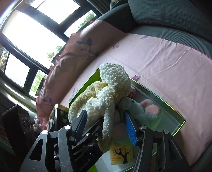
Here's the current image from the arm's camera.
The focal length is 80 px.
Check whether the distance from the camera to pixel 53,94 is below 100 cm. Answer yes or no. Yes
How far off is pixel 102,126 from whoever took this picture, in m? 0.112 m
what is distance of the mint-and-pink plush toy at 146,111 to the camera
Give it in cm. 11.9 cm
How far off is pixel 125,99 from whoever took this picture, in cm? 12.8 cm
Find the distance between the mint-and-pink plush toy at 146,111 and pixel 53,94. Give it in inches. 26.9 in
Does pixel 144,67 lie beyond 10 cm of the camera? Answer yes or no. Yes
